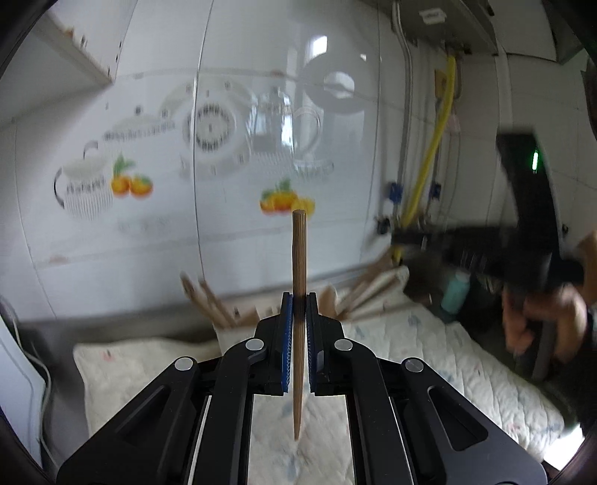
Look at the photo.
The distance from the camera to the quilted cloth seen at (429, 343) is 41 cm.
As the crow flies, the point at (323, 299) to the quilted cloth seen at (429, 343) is 28 cm.
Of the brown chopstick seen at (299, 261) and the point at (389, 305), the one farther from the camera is the point at (389, 305).
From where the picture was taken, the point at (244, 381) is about 6 cm away.
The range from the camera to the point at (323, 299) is 38 cm.
